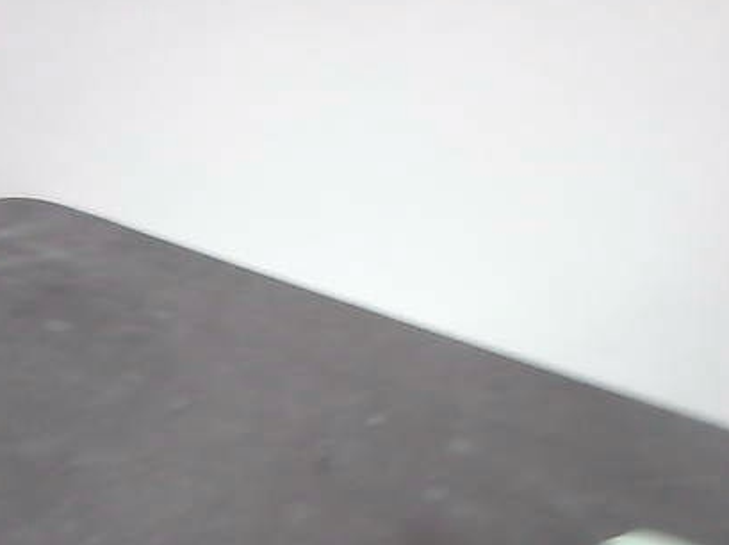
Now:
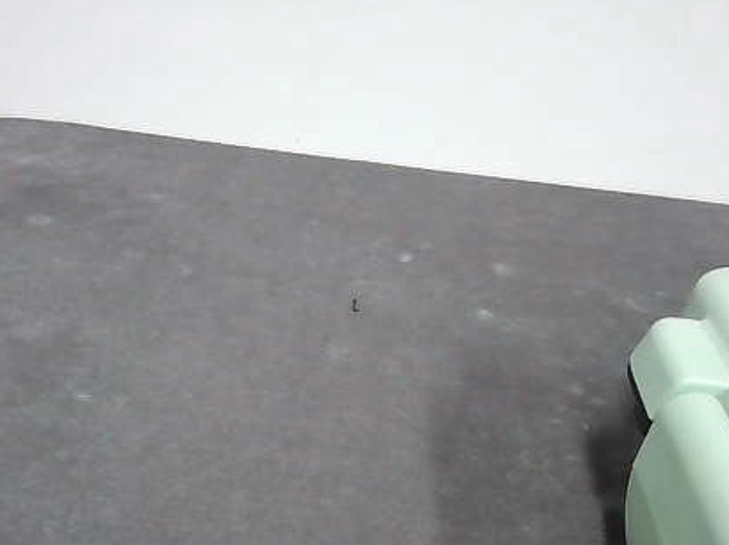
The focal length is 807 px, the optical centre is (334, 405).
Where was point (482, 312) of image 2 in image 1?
[433, 491]
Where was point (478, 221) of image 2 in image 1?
[447, 391]
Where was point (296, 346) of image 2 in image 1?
[264, 502]
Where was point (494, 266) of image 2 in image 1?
[453, 443]
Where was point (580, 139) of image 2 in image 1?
[551, 329]
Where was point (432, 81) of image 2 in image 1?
[431, 253]
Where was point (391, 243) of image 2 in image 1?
[366, 402]
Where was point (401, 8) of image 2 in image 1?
[416, 189]
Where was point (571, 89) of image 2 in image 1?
[550, 287]
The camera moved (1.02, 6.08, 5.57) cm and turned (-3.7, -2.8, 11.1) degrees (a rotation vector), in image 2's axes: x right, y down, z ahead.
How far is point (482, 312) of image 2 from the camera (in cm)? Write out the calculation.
Same point in image 1: (433, 491)
Lens distortion: small
Corrected for the turn = (433, 491) rotated by (3.7, 2.8, -11.1) degrees = (482, 415)
Parallax in y = 415 - 312 = 103 px
Pixels from centre = 415 - 405 = 10 px
Depth = (focal length * move down - pixels from centre * move ahead) / parallax = (807 * 6.08 - 10 * 5.57) / 103 = (4906.56 - 55.7) / 103 = 4850.86 / 103 = 47.1 cm
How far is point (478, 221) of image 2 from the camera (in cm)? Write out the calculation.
Same point in image 1: (447, 391)
Lens distortion: small
Corrected for the turn = (447, 391) rotated by (3.7, 2.8, -11.1) degrees = (478, 313)
Parallax in y = 313 - 221 = 92 px
Pixels from centre = 313 - 405 = -92 px
Depth = (focal length * move down - pixels from centre * move ahead) / parallax = (807 * 6.08 - (-92) * 5.57) / 92 = (4906.56 - (-512.44)) / 92 = 5419 / 92 = 58.9 cm
